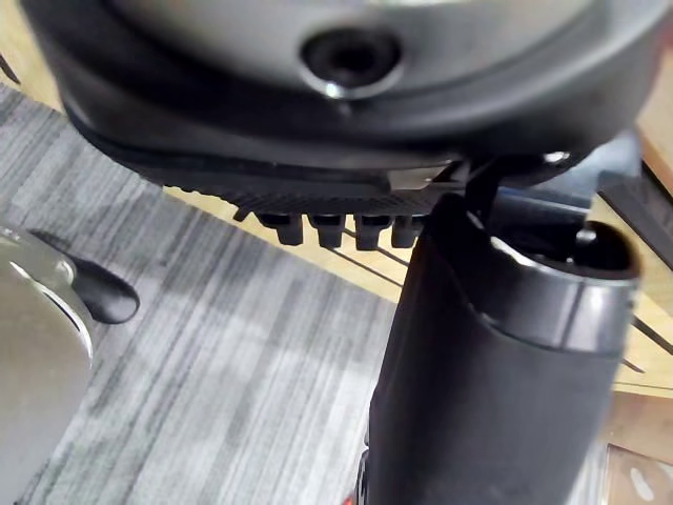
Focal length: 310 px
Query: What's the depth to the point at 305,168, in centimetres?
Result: 5.8 centimetres
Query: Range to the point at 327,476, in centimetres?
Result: 66.0 centimetres
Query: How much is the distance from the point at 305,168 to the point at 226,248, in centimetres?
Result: 57.0 centimetres
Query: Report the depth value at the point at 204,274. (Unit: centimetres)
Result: 56.5 centimetres
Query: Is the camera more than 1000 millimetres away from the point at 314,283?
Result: no
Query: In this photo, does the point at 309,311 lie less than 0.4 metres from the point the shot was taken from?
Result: no
